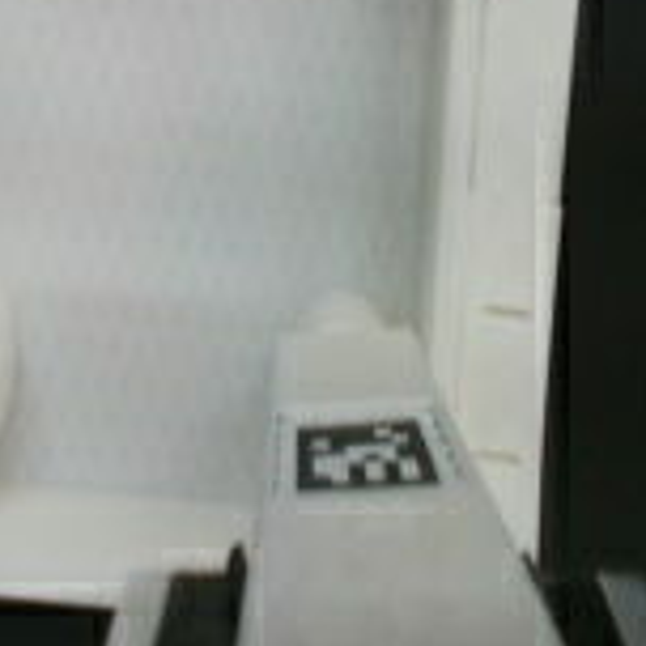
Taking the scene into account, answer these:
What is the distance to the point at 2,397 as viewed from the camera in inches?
6.74

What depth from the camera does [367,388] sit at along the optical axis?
0.118 metres

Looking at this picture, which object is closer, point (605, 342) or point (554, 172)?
point (554, 172)

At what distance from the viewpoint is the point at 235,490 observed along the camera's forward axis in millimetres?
186

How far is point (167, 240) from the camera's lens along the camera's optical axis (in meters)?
0.177

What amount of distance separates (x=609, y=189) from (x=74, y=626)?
16.3 cm

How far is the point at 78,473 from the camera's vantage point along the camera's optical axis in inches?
7.24

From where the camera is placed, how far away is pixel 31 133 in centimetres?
17.3

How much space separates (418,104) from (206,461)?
0.258 feet

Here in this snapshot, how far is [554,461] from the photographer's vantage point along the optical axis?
0.188m

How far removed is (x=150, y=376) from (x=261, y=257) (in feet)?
0.114

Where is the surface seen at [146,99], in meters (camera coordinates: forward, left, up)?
(0.173, 0.045, 0.032)

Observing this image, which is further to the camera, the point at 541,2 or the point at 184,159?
the point at 184,159

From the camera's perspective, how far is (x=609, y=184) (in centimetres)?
17.9

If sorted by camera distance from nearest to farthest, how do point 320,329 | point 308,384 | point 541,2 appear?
point 308,384
point 541,2
point 320,329

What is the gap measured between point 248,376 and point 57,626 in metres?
0.068

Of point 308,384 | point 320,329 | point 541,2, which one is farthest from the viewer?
point 320,329

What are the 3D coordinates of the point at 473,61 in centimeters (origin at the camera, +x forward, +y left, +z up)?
(14.9, -3.4, 3.3)

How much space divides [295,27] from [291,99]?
10mm

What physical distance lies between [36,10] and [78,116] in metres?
0.018

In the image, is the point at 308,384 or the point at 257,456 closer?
the point at 308,384

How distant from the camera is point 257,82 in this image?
173mm

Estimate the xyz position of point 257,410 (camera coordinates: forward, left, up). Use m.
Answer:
(0.183, 0.018, -0.013)
